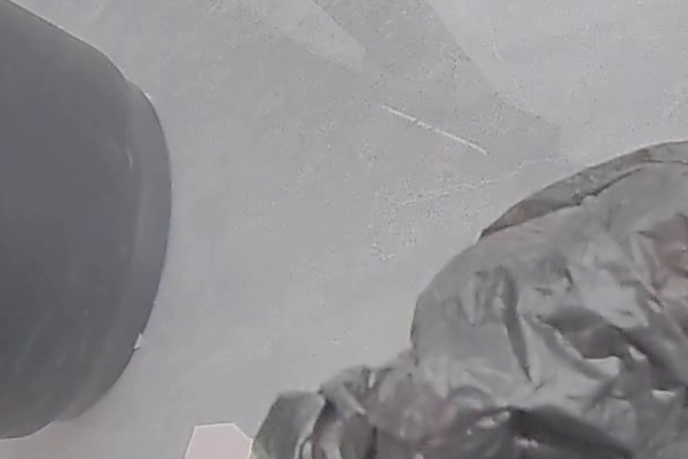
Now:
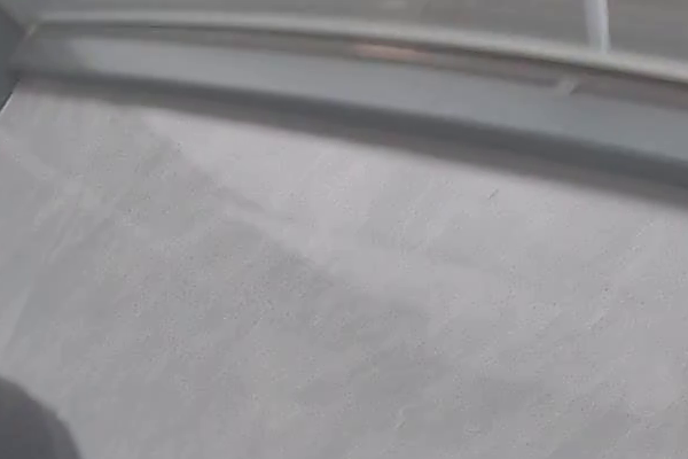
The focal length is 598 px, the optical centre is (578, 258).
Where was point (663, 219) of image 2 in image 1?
out of view
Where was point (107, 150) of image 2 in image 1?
out of view
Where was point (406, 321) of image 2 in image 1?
out of view
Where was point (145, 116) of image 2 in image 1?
out of view
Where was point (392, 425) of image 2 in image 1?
[661, 107]
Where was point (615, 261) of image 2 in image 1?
out of view
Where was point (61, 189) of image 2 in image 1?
out of view
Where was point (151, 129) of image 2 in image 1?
out of view
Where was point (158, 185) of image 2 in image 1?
out of view
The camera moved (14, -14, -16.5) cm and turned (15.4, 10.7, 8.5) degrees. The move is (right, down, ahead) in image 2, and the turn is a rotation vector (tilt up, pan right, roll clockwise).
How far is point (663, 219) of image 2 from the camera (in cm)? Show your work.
In image 1: out of view, so can't triangulate
Depth ≈ 55.7 cm
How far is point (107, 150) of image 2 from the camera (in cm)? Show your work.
In image 1: out of view, so can't triangulate
Depth ≈ 66.6 cm
